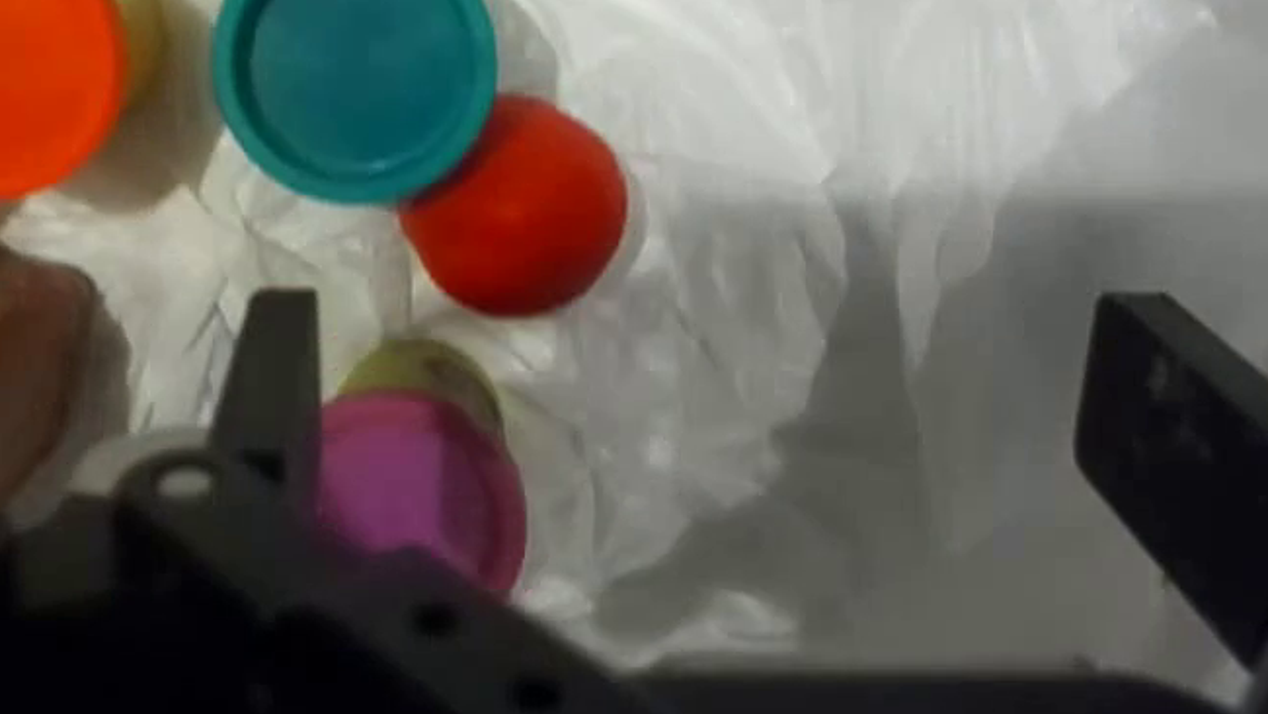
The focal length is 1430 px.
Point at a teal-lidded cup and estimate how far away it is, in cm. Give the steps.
Pixel: (357, 61)
Edges: (213, 60), (496, 60)
Size in pixels = 496 - 213 = 283 px
Real size ≈ 5.0 cm
Distance = focal length · real size / size in pixels = 1430 · 5.0 / 283 = 25.3 cm
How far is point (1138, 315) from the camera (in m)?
0.148
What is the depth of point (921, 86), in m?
0.289
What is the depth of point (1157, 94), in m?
0.286
